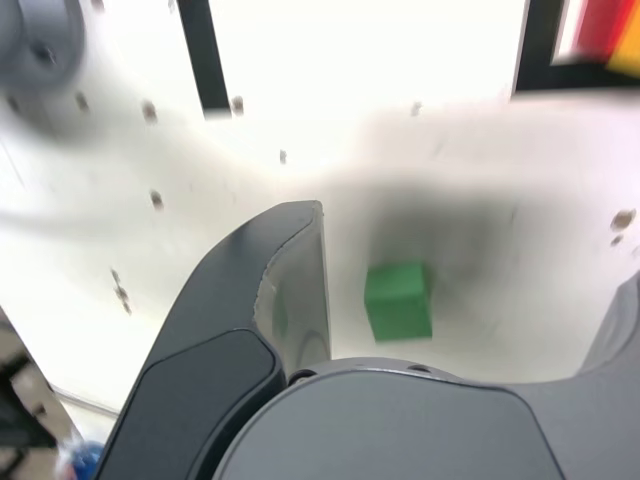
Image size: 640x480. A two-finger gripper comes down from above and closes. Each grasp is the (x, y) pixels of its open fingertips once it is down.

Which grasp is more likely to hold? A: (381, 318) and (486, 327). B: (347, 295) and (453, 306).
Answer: B

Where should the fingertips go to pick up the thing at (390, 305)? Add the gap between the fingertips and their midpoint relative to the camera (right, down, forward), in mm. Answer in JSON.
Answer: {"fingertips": [[356, 300], [444, 291]], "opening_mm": 64, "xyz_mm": [61, 41, 289]}

